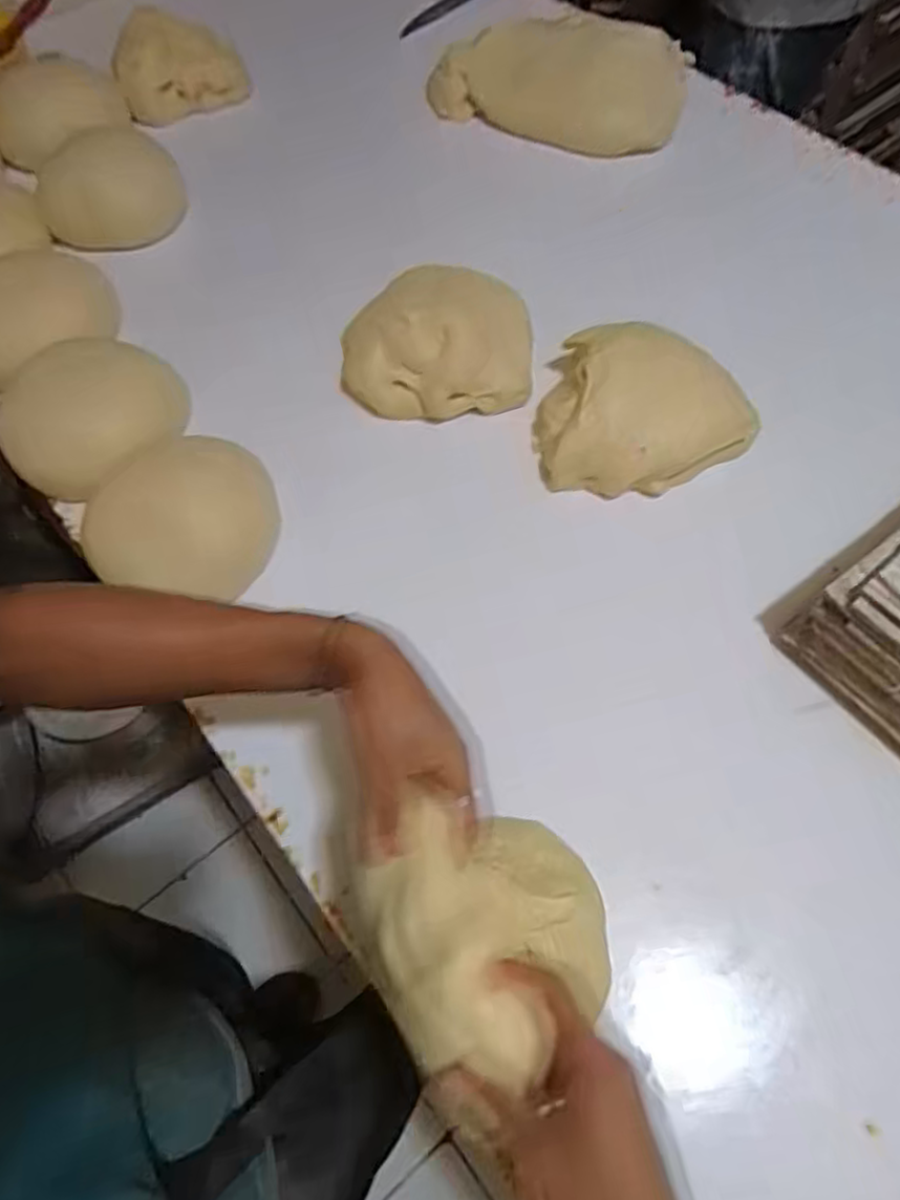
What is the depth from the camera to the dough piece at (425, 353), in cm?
71.0
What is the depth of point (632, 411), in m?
0.621
